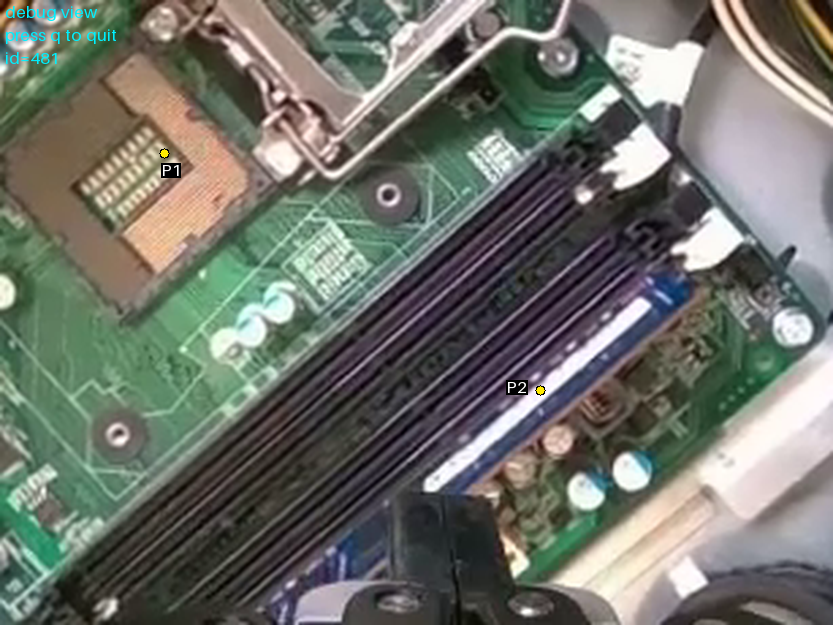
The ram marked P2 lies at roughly 0.19 metres from the camera.
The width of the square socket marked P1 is 0.04 metres.
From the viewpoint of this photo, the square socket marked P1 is 0.22 metres away.
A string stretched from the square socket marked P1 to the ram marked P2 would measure 0.09 metres.
